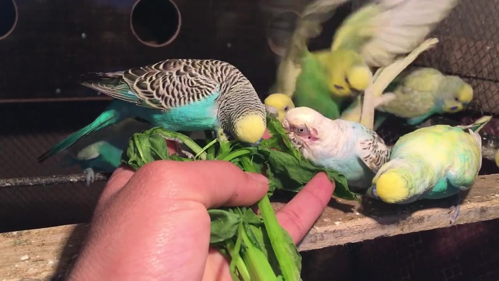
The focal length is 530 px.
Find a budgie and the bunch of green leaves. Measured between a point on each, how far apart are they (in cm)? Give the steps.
Budgie: at (178, 101), depth ≈ 39.2 cm
Bunch of green leaves: at (241, 223), depth ≈ 30.4 cm
Gap across the image ≈ 9.0 cm
Depth gap = 39.2 − 30.4 = 8.8 cm
Total distance = √(gap across the image² + depth gap²) = √(9.0² + 8.8²) = 12.6 cm
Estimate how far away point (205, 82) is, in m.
0.401
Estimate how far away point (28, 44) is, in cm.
55.9
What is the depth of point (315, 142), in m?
0.368
